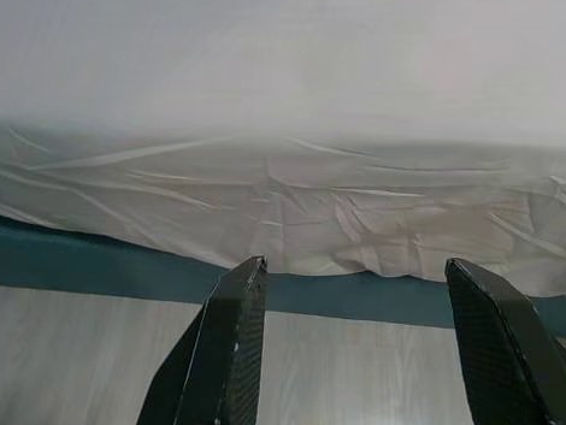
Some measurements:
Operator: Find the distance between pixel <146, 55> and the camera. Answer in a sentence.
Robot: It's 49.0 centimetres away.
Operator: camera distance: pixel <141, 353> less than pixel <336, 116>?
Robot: No.
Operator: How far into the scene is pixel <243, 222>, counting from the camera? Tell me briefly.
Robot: About 51.6 centimetres.
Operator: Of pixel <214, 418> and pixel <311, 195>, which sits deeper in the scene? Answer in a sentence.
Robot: That's pixel <311, 195>.
